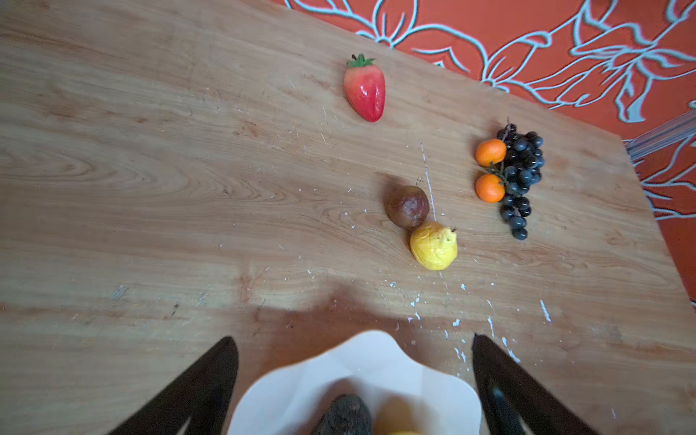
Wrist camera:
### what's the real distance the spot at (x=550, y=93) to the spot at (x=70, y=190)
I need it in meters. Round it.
Around 0.78 meters.

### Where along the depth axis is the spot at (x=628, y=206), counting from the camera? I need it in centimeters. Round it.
Looks like 51 centimeters.

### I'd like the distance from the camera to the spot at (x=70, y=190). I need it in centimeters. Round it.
23 centimeters or so.

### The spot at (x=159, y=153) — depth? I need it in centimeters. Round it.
27 centimeters.

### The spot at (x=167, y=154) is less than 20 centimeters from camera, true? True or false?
false

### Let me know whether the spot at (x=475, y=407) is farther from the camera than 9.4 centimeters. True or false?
true

